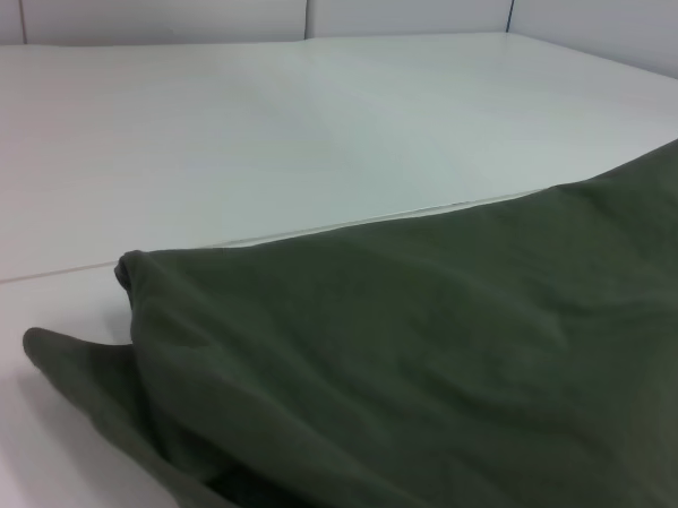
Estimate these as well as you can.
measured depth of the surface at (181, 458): 0.247 m
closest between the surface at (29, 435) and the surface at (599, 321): The surface at (29, 435)
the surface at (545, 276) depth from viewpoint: 0.418 m
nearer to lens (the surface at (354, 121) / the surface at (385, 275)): The surface at (385, 275)
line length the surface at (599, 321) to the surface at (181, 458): 0.238 m
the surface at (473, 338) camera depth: 0.340 m
